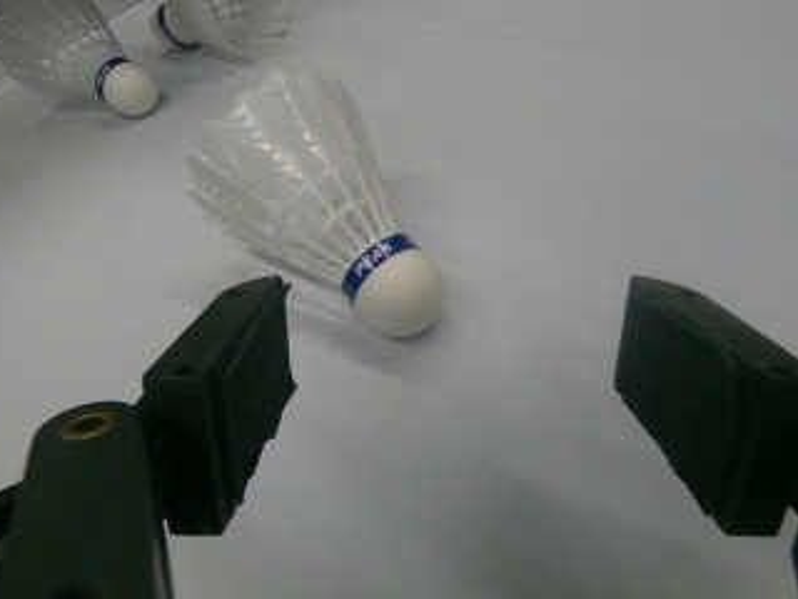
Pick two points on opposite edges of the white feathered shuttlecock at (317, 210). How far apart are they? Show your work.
Real size ~ 8.4 cm
Opposite edges: (237, 100), (407, 334)
Size in pixels = sqrt((407 - 237)**2 + (334 - 100)**2) = 289 px
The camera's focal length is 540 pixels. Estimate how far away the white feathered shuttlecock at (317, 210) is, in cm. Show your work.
Distance from the camera = focal length * real size / size in pixels = 540 * 8.4 / 289 = 15.7 cm
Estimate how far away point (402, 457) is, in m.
0.137
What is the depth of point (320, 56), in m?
0.297
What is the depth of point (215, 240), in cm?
20.6
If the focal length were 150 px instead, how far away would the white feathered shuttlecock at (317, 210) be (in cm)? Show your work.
Distance from the camera = focal length * real size / size in pixels = 150 * 8.4 / 289 = 4.4 cm
